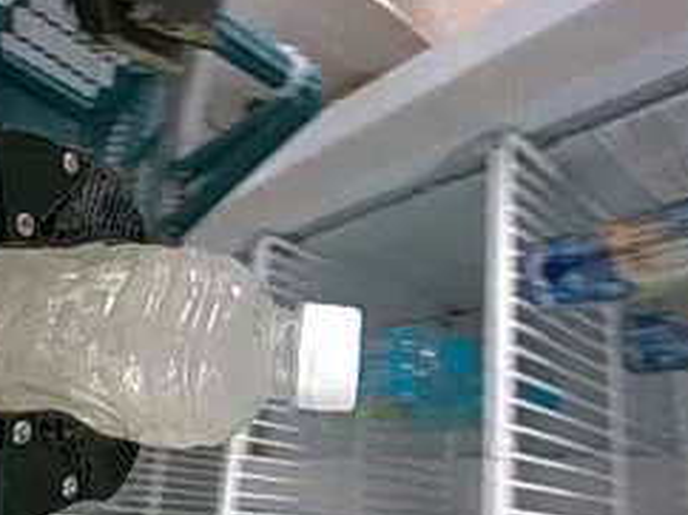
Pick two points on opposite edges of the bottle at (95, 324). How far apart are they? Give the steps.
Actual span ~ 4.4 cm
Edge pixels: (95, 246), (95, 428)
Span in pixels = 428 - 246 = 182 px
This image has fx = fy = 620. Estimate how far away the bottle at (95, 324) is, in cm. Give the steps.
Depth = focal length * actual span / span in pixels = 620 * 4.4 / 182 = 15.0 cm
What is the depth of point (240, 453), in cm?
56.8
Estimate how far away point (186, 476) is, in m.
1.029
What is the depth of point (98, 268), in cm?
14.7
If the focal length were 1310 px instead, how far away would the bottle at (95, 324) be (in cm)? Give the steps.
Depth = focal length * actual span / span in pixels = 1310 * 4.4 / 182 = 31.7 cm
